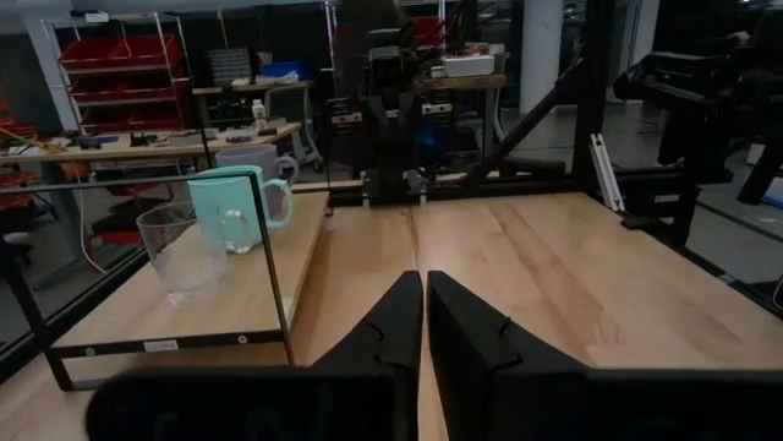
Prompt: What's the left-right separation from the fingertips to the handle seen at 286,188? Reply in plain English.
Response: The lateral offset of the handle seen at 286,188 from the gripper fingertips is 14.2 centimeters left.

Prompt: State the lateral offset of the cyan mug seen at 222,195 with respect to the gripper tips. Reply in plain English.
Response: Taken left-right from the claw, the cyan mug seen at 222,195 is located 20.4 centimeters left.

Prompt: I need the approach-axis distance from the fingertips to the handle seen at 286,188. Reply in plain English.
Response: The approach-axis offset between the TCP and the handle seen at 286,188 is 37.0 centimeters.

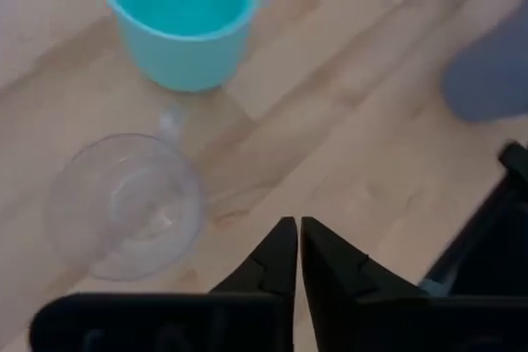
Prompt: What's the left-right separation from the fingertips to the cyan mug seen at 184,25? Reply in plain English.
Response: The lateral offset of the cyan mug seen at 184,25 from the gripper fingertips is 8.0 centimeters left.

Prompt: I need the approach-axis distance from the fingertips to the cyan mug seen at 184,25. Reply in plain English.
Response: The approach-axis offset between the TCP and the cyan mug seen at 184,25 is 18.4 centimeters.

